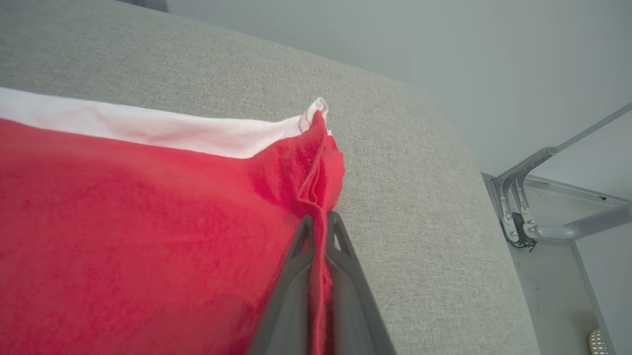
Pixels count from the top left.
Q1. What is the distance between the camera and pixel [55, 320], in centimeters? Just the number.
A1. 8.9

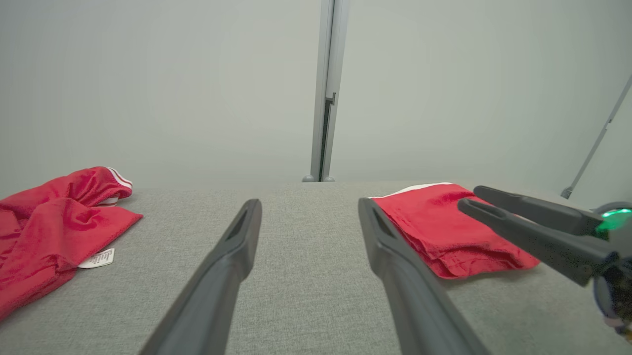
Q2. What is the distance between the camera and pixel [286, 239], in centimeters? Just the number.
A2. 30.2

